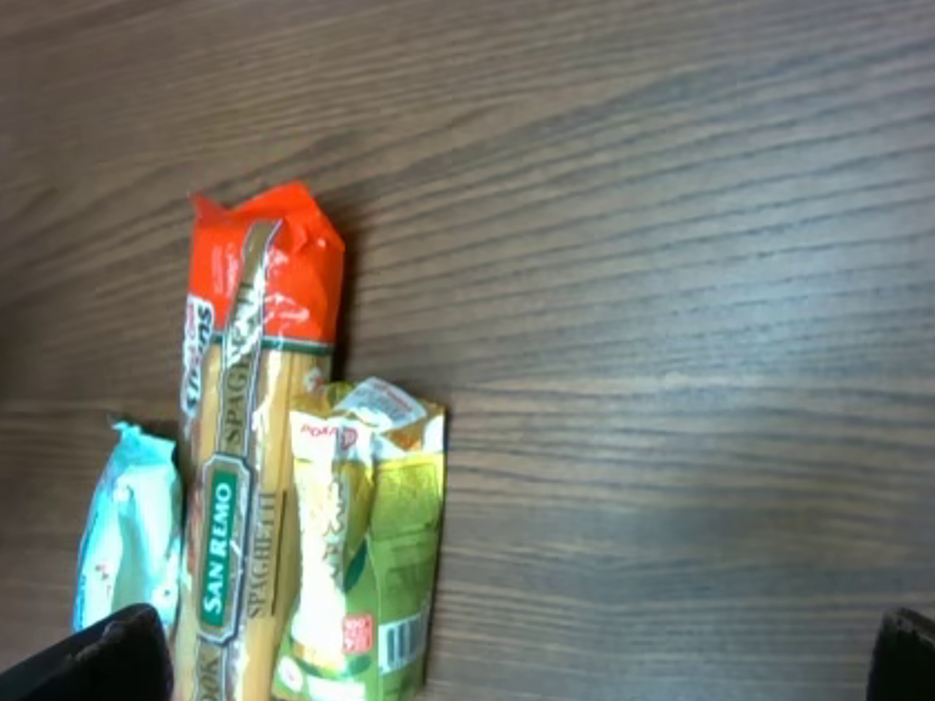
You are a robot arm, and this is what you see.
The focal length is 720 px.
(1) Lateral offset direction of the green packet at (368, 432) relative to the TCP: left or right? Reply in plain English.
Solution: It's left for the green packet at (368, 432).
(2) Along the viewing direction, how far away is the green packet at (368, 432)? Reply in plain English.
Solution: Depth: 0.283 m.
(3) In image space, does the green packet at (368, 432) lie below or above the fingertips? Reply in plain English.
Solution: The green packet at (368, 432) appears above the fingertips in the image.
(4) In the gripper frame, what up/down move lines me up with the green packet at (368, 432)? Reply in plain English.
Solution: You'd move 0.065 m down.
